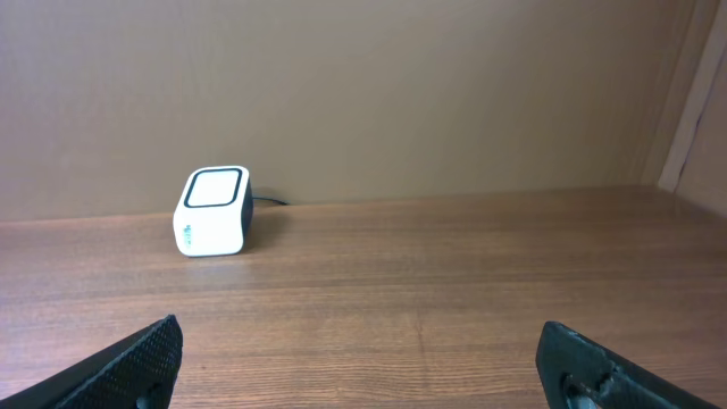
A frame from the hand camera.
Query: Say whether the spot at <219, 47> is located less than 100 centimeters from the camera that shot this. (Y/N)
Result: Y
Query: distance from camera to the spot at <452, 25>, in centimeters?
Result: ~53.5 centimeters
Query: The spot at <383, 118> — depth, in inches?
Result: ~23.2 inches
